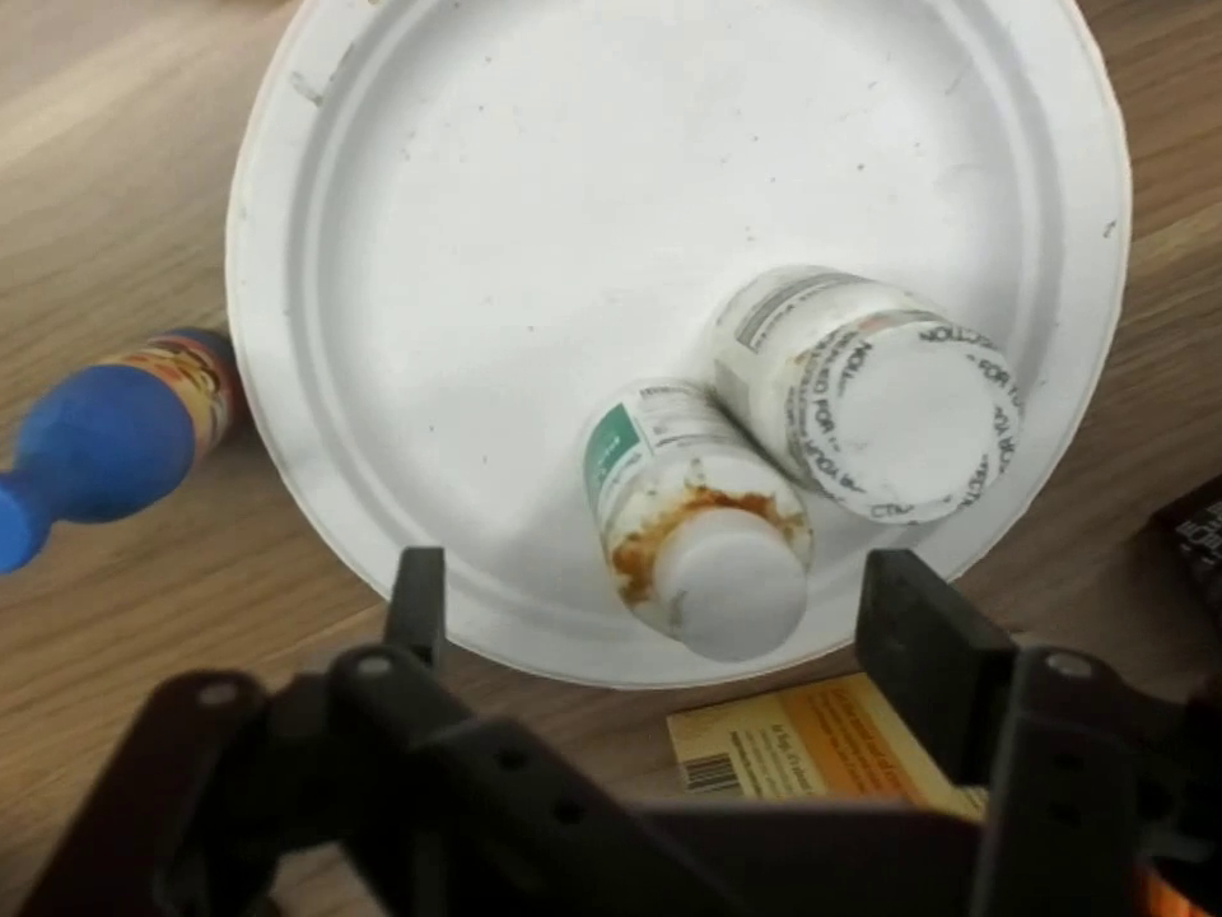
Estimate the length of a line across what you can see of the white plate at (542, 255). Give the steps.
Real span ~ 21.4 cm
Edge pixels: (237, 345), (1110, 345)
Span in pixels = 1110 - 237 = 873 px
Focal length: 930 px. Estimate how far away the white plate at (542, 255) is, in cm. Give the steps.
Distance from the camera = focal length * real span / span in pixels = 930 * 21.4 / 873 = 22.8 cm
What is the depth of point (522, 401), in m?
0.256
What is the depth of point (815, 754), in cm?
25.0
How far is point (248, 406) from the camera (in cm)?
26.0
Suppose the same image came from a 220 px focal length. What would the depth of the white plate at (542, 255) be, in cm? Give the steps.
Distance from the camera = focal length * real span / span in pixels = 220 * 21.4 / 873 = 5.4 cm
